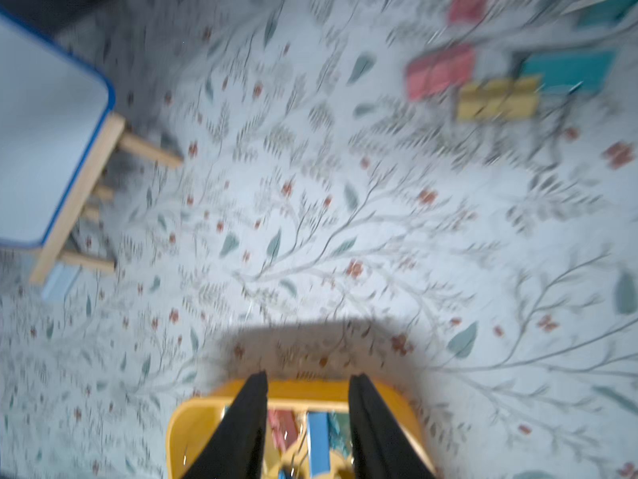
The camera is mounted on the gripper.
Please report the distance between the lens and point x=365, y=119. I need it in mm. Leave out the unit. -> 260
Please report the distance between the lens and point x=523, y=187. I need it in mm. Leave out the unit. -> 218
Please report the distance between the lens and point x=184, y=441. I need it in mm. Leave out the unit. -> 273
Please report the distance between the lens and point x=331, y=71. I need it in mm. Leave out the unit. -> 271
Please report the distance between the lens and point x=128, y=100. I need it in mm. Leave out the unit. -> 372
Please report the distance between the lens and point x=449, y=30. I need it in mm. Leave out the unit. -> 235
Could you work out the distance between point x=184, y=441 and point x=365, y=119? I need it in mm. Leave out the unit. -> 351
